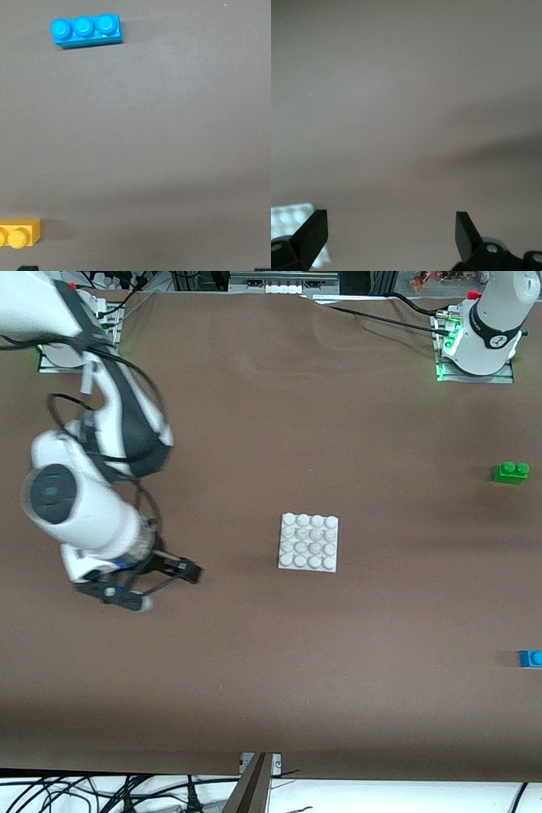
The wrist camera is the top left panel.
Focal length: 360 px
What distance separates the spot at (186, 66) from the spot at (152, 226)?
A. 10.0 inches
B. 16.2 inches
A
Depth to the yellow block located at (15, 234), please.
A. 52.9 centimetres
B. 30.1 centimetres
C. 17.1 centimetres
A
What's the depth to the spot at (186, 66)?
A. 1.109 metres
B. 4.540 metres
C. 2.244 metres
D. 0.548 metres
D
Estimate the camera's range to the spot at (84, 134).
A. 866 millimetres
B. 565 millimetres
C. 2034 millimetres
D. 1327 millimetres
B
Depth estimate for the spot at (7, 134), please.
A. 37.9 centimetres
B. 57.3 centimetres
B
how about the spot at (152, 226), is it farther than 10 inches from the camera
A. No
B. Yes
B
